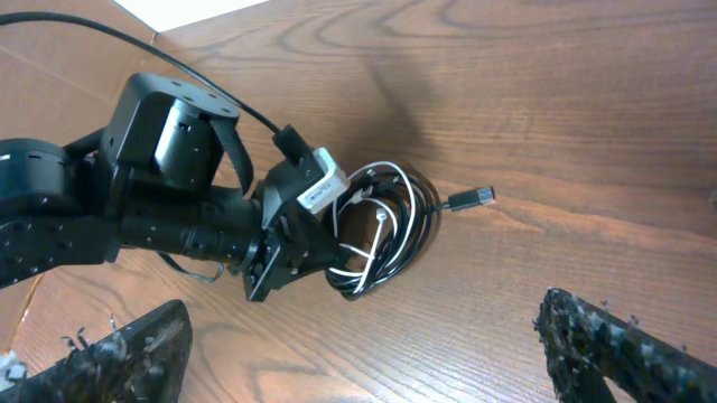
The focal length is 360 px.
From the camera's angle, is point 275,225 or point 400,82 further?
point 400,82

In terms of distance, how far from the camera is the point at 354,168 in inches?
16.96

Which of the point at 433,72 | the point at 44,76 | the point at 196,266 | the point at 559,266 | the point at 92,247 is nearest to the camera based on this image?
the point at 92,247

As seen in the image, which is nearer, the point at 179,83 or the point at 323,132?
the point at 179,83

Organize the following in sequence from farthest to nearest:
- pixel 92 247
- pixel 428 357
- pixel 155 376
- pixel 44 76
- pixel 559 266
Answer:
pixel 44 76, pixel 428 357, pixel 559 266, pixel 92 247, pixel 155 376

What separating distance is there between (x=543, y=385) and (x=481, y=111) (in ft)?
0.816

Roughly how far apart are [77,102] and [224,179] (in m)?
0.543

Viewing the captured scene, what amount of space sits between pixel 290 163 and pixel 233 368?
281 millimetres

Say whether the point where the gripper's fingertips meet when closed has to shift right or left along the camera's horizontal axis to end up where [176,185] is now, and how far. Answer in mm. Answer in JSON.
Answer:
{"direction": "left", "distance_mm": 123}

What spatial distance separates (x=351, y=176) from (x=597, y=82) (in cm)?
25.5

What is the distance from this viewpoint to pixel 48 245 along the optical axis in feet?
0.682

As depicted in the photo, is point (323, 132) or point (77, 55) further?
point (77, 55)

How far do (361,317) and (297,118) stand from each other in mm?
292

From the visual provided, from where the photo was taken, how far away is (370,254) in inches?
13.88

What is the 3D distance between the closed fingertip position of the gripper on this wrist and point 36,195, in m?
0.210

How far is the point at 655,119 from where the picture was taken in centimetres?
28.4

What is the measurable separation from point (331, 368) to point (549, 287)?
0.219 metres

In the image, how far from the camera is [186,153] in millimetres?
242

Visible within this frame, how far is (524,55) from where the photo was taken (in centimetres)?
36.1

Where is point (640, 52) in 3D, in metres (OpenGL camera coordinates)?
(0.242, 0.126, -0.306)

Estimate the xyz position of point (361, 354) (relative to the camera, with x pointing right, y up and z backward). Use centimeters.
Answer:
(0.6, -15.0, -35.2)

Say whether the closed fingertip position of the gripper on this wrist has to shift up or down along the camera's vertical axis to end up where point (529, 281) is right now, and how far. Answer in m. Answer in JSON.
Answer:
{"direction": "down", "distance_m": 0.032}

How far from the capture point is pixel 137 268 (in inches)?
24.30

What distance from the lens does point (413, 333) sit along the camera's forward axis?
331 millimetres

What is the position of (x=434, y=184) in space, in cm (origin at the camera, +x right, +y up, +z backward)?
(8.0, 1.6, -36.9)

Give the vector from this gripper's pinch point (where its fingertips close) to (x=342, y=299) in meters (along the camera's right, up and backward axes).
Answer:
(-0.013, -0.070, -0.287)

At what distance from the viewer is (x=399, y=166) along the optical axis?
398 mm
